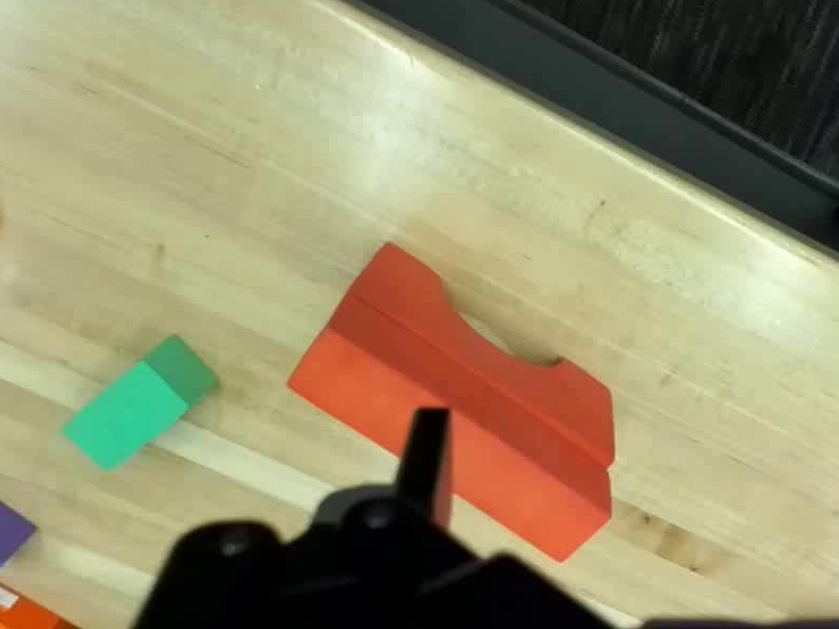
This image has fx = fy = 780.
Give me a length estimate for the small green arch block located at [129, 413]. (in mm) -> About 83 mm
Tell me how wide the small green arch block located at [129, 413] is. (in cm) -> About 3.7 cm
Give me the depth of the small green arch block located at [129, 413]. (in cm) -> About 43.0 cm
